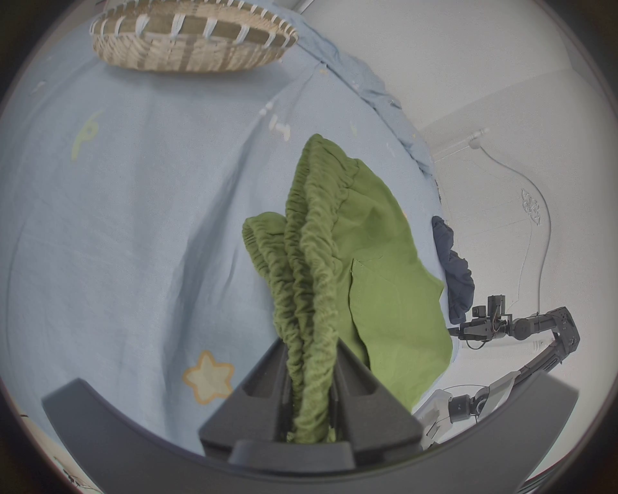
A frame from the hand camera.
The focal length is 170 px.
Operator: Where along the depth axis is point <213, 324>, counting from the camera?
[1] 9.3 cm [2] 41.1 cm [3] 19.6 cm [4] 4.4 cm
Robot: [1] 9.3 cm
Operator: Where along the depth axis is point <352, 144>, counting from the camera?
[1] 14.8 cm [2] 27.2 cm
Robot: [2] 27.2 cm
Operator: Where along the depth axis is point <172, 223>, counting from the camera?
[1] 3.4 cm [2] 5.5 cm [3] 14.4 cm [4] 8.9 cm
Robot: [4] 8.9 cm
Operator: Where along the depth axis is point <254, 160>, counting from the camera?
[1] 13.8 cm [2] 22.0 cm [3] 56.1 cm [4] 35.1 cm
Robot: [1] 13.8 cm
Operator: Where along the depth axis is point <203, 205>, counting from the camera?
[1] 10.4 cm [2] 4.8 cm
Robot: [1] 10.4 cm
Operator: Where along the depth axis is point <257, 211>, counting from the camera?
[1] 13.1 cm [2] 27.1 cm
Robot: [1] 13.1 cm
